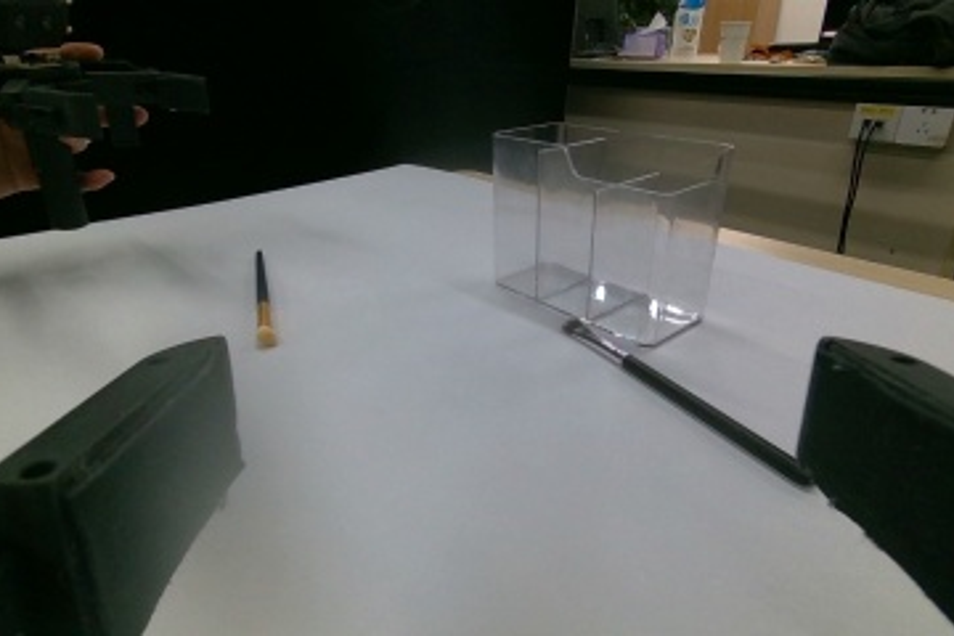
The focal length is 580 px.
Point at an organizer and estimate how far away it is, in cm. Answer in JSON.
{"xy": [610, 194], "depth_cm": 29.3}
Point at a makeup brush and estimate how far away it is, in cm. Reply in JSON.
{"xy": [266, 327], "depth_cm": 32.5}
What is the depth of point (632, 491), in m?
0.213
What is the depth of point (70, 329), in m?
0.349
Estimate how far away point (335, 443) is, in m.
0.243
